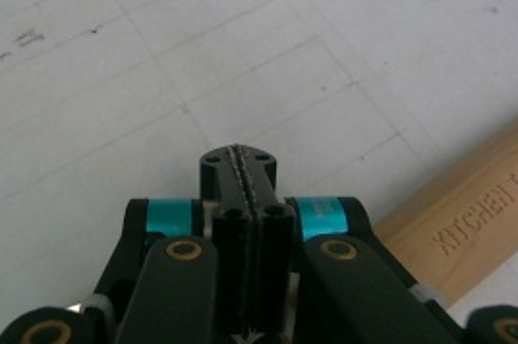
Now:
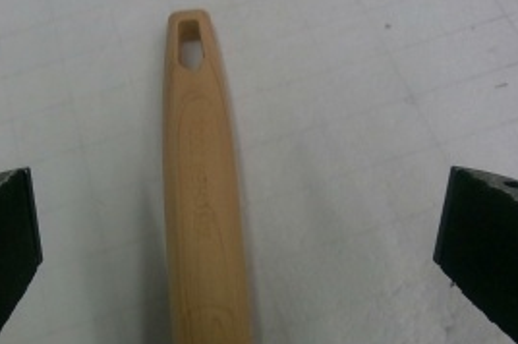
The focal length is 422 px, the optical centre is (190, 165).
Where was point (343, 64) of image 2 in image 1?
hidden
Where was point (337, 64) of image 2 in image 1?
hidden
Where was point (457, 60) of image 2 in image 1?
hidden
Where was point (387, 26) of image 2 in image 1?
hidden
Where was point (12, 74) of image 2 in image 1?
out of view
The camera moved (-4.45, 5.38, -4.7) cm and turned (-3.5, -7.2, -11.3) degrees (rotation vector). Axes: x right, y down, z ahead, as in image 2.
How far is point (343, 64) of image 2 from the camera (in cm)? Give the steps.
Same point in image 1: hidden, so can't triangulate
Estimated depth ≈ 15.5 cm
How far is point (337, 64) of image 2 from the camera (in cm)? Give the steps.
Same point in image 1: hidden, so can't triangulate
Estimated depth ≈ 15.5 cm
